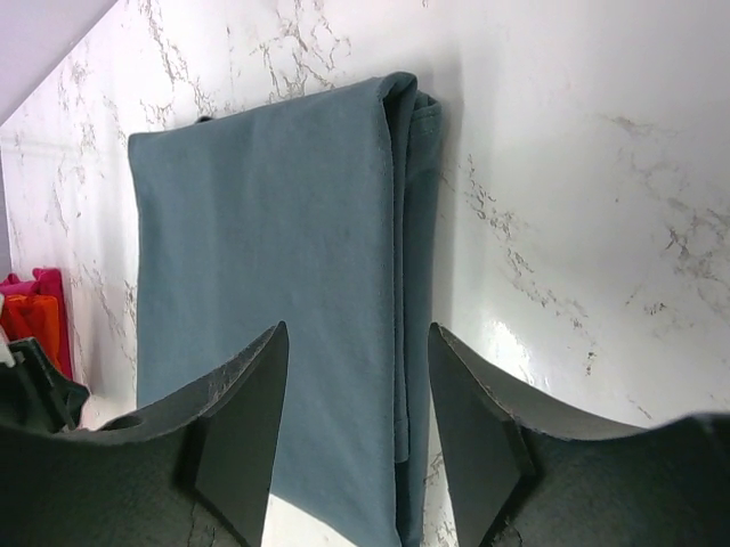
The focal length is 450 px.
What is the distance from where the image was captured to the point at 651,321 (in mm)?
154

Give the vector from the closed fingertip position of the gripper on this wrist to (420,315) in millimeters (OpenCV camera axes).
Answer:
(28, -2, 55)

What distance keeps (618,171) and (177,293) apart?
266 mm

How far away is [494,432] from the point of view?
77 millimetres

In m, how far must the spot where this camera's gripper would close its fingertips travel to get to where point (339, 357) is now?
0.061

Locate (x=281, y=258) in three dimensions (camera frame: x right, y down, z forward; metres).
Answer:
(-0.042, -0.009, 0.230)

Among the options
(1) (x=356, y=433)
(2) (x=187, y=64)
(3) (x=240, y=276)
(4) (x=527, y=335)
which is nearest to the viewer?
(4) (x=527, y=335)

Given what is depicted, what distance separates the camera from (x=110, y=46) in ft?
1.339

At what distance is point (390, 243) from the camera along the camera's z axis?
0.183 meters

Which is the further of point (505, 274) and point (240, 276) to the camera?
point (240, 276)

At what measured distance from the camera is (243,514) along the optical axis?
9.5 cm

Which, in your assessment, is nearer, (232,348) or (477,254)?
(477,254)

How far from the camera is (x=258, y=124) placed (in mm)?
236

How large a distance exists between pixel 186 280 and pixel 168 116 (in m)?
0.145

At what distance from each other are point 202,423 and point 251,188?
185 millimetres

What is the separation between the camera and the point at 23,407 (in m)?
0.378

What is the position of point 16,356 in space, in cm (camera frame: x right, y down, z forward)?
(-30.1, 7.1, 38.3)

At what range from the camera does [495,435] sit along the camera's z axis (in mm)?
77

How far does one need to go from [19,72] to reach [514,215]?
2.000 feet

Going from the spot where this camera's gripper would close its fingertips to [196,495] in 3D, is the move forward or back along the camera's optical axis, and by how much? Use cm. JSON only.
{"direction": "back", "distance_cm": 8.0}

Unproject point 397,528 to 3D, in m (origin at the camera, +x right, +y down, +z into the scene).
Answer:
(0.016, 0.119, 0.208)

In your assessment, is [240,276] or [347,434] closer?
[347,434]

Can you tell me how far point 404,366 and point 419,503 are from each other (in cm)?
6.8

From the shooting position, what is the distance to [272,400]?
0.122 meters

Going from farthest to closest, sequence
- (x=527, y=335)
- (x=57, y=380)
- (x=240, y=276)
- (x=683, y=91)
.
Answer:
(x=57, y=380) → (x=240, y=276) → (x=527, y=335) → (x=683, y=91)

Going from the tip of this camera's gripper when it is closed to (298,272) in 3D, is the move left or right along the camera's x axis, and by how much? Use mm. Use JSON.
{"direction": "left", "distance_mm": 30}

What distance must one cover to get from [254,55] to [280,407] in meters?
0.234
